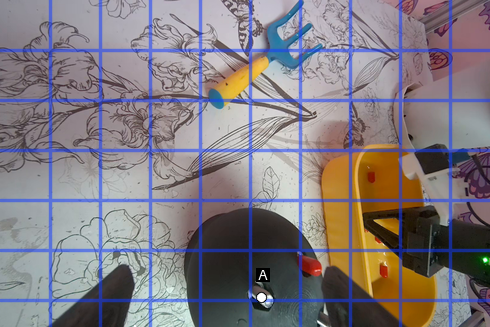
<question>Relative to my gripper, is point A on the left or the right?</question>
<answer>right</answer>
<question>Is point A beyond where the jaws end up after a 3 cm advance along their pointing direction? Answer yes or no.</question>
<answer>no</answer>
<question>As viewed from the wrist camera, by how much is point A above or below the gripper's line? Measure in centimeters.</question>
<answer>down 4.0 cm</answer>
